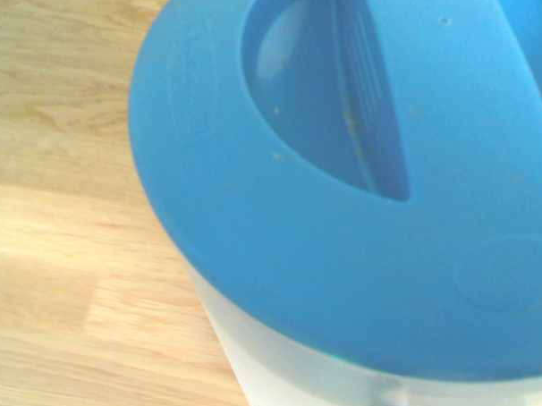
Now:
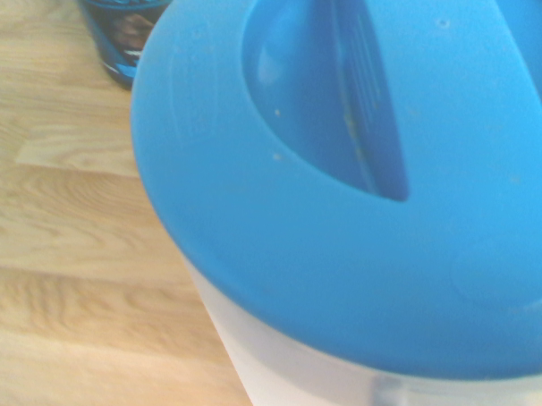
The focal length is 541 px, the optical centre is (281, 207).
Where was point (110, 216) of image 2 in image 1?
out of view
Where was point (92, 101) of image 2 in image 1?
out of view
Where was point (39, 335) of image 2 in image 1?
out of view
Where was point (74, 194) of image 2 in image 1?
out of view
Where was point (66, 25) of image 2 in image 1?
out of view
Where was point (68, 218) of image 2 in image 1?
out of view
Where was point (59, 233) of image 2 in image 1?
out of view
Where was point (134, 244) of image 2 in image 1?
out of view
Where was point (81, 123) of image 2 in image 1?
out of view
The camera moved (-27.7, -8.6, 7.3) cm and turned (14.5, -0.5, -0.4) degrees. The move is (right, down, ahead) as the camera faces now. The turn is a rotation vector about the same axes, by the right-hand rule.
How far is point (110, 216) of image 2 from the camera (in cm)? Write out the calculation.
In image 1: out of view, so can't triangulate
Depth ≈ 48.3 cm
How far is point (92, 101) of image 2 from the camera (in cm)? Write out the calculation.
In image 1: out of view, so can't triangulate
Depth ≈ 56.6 cm
